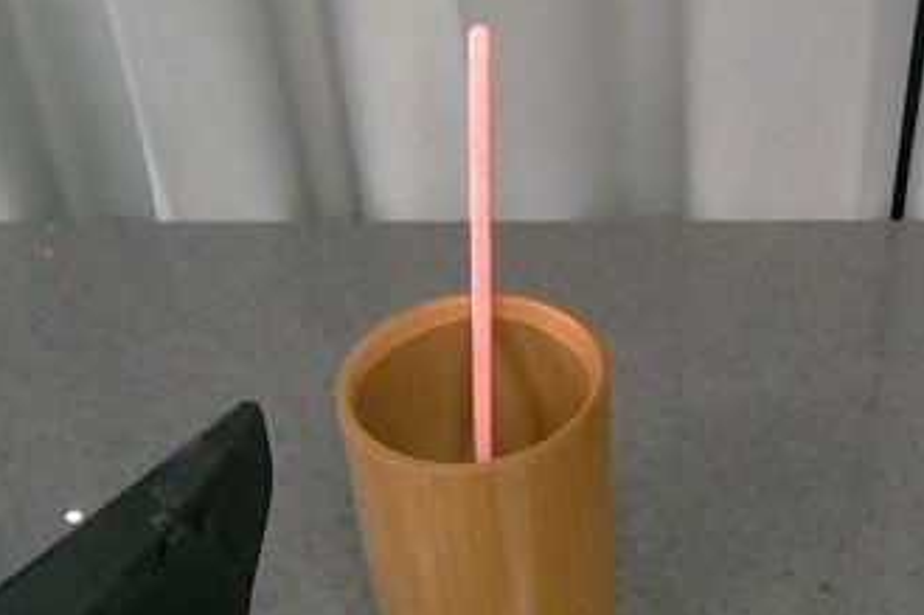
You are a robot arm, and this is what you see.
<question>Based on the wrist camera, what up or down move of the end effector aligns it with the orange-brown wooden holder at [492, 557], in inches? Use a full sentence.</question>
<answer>In the gripper frame, the vertical correction needed to align with the orange-brown wooden holder is 7.1 inches down.</answer>
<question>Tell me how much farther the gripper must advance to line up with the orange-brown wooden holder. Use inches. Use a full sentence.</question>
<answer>Moving straight along its axis, the tool tip reaches the level of the orange-brown wooden holder after 5.8 inches.</answer>
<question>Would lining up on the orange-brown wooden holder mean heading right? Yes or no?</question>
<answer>no</answer>
